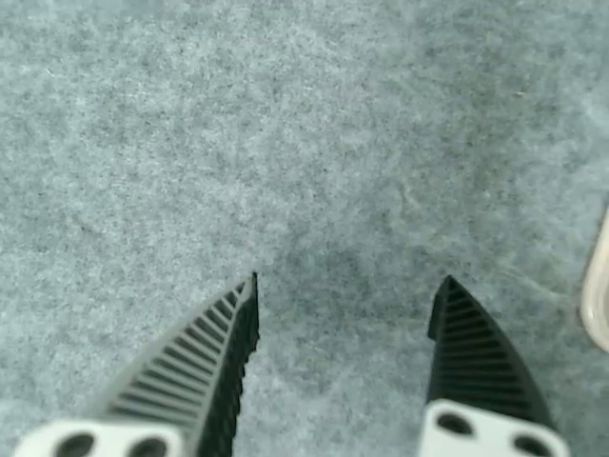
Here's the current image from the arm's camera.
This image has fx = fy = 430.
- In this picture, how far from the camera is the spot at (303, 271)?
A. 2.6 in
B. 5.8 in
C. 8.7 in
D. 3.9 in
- B
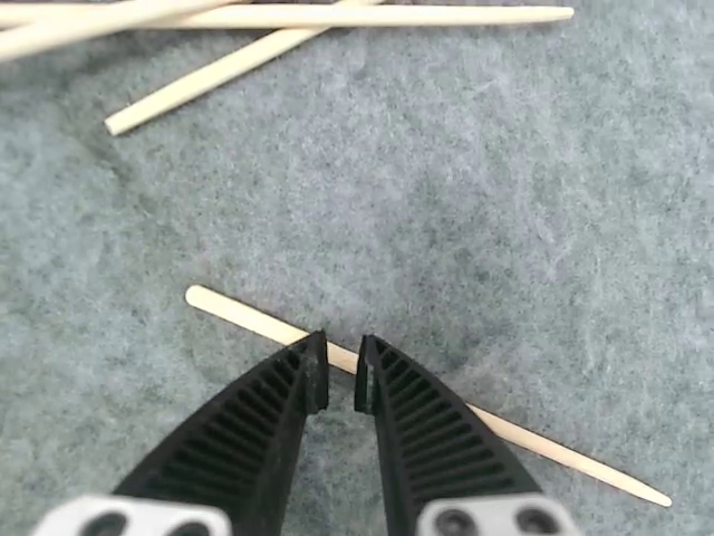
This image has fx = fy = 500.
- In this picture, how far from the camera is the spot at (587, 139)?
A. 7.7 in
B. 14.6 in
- A
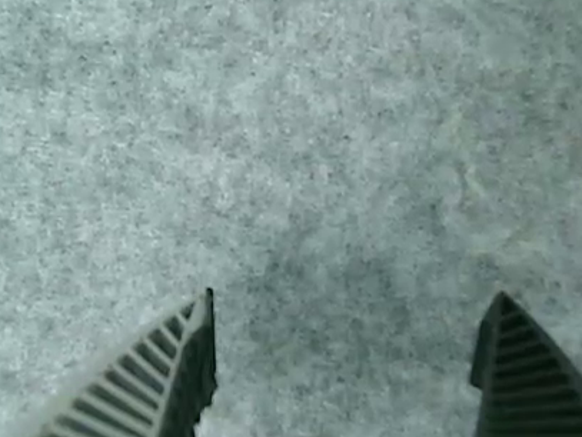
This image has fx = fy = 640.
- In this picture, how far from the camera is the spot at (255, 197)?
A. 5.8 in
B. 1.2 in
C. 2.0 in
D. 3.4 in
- A
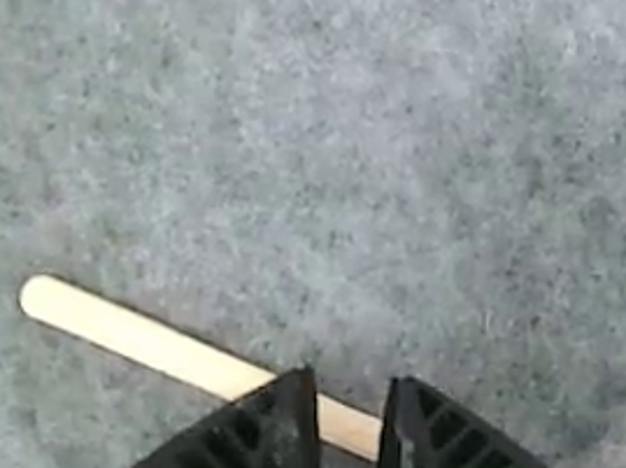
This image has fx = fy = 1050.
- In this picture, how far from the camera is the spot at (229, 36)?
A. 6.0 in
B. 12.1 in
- A
